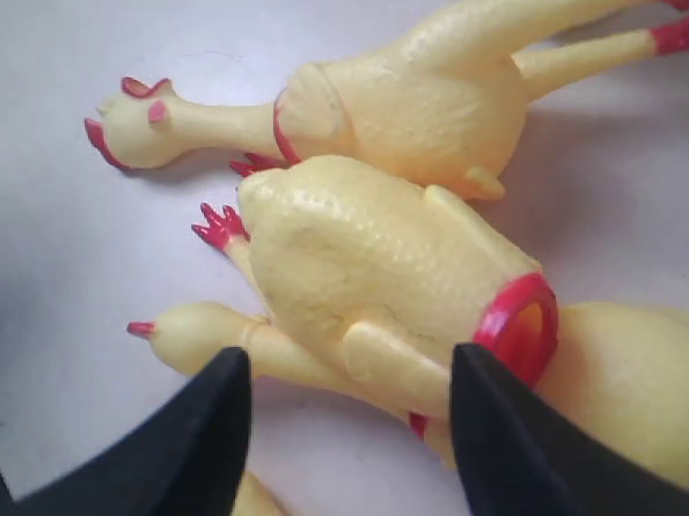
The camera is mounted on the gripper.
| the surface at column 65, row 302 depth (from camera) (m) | 0.374 |
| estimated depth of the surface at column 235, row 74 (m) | 0.394 |
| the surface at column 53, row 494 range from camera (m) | 0.071 |
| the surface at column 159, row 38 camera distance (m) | 0.429 |
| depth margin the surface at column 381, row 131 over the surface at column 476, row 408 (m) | 0.160 |
